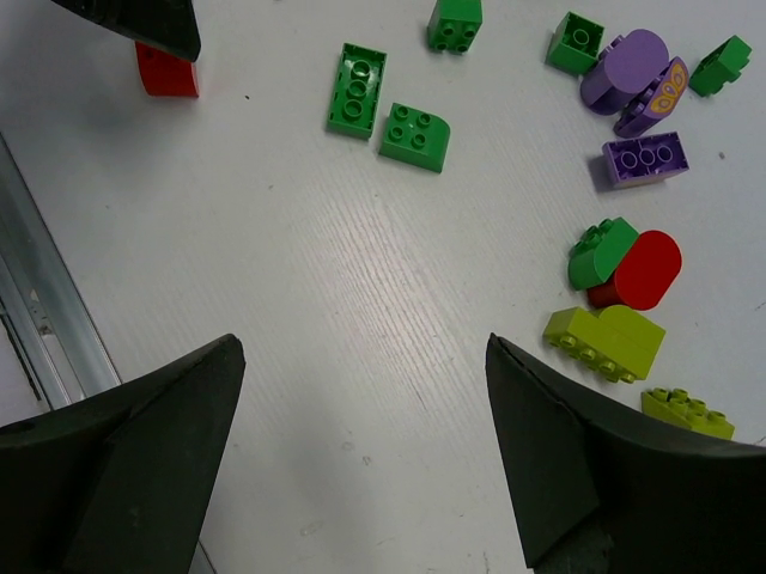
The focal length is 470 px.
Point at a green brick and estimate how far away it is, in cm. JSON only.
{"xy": [456, 18], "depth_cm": 32.8}
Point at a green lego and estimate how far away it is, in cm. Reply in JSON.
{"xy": [360, 66], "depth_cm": 33.5}
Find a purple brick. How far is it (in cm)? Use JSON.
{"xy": [644, 160], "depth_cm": 35.7}
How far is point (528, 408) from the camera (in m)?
0.106
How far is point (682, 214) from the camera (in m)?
0.370
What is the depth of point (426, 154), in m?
0.321
